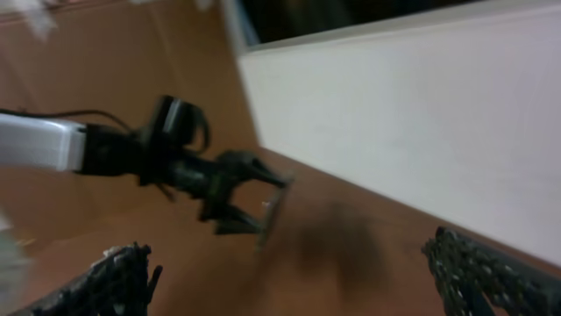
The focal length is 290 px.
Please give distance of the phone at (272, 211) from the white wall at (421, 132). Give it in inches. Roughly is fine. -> 13 inches.
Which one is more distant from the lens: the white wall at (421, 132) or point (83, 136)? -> The white wall at (421, 132).
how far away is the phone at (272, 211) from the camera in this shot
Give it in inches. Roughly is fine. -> 15 inches.
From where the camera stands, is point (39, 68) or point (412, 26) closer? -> Point (412, 26).
